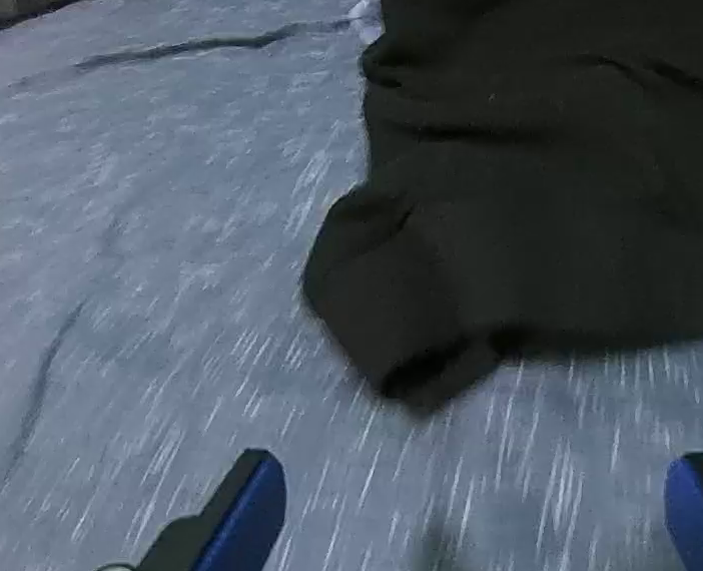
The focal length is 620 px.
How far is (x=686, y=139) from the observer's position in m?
0.23

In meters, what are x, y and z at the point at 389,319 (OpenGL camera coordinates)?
(0.013, -0.012, -0.214)

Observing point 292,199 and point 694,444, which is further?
point 292,199

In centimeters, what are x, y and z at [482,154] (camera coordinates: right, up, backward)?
(5.3, 5.4, -24.6)

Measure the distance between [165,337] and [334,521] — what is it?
4.65 inches

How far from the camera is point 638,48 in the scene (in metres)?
0.26

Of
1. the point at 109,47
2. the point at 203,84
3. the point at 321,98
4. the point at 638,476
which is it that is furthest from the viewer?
the point at 109,47

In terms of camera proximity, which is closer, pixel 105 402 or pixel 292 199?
pixel 105 402

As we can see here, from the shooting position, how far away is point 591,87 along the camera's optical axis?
0.25 m

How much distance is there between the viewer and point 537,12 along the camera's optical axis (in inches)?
11.45

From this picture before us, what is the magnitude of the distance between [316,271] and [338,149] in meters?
0.10

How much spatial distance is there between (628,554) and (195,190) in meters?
0.27

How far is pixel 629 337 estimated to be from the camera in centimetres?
21.0

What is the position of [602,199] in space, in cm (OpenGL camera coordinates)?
(9.5, 3.3, -22.0)

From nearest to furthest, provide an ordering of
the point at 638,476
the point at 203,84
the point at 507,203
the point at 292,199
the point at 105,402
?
the point at 638,476
the point at 507,203
the point at 105,402
the point at 292,199
the point at 203,84

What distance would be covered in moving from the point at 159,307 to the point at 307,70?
0.19m

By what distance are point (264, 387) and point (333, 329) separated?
0.121 feet

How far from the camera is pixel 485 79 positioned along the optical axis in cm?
28.6

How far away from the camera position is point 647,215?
0.697ft

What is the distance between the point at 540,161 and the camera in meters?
0.24

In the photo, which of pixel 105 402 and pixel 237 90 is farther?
pixel 237 90

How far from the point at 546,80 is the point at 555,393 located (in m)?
0.15

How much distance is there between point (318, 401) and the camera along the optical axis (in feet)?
0.74
